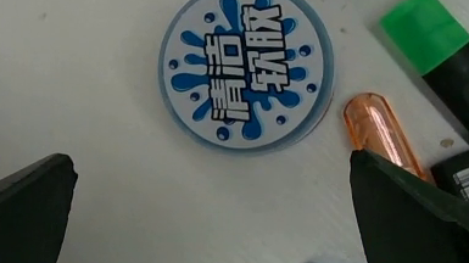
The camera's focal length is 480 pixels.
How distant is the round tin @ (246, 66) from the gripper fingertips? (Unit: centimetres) Approximately 3.9 cm.
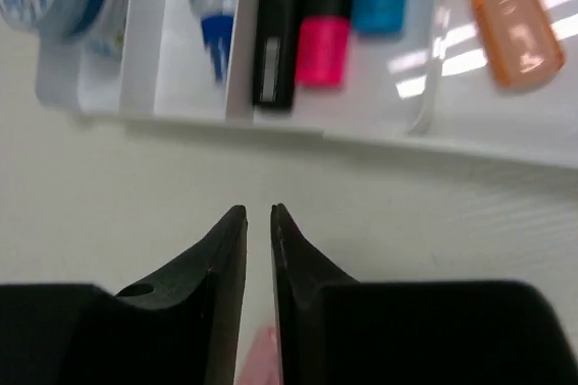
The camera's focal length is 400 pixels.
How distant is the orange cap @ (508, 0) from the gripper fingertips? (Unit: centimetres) Approximately 15.0 cm.
